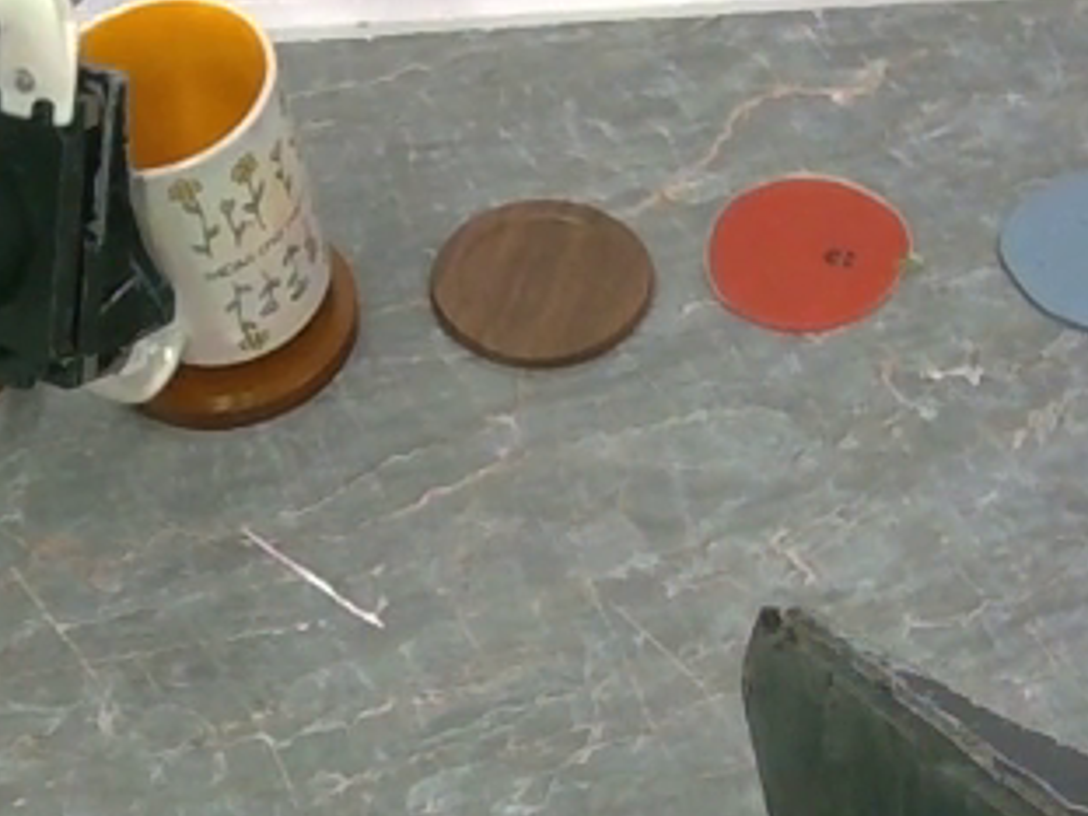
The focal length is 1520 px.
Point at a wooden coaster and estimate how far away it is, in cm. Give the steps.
Location: (285, 379)
Endpoints: (185, 426), (360, 303)
Span in the image = √((360 - 185)² + (426 - 303)²) = 214 px
Actual span ≈ 8.7 cm
Distance from the camera = focal length · actual span / span in the image = 1520 · 8.7 / 214 = 61.8 cm
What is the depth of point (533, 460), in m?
0.571
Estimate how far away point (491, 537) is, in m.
0.552
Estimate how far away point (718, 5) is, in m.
0.720
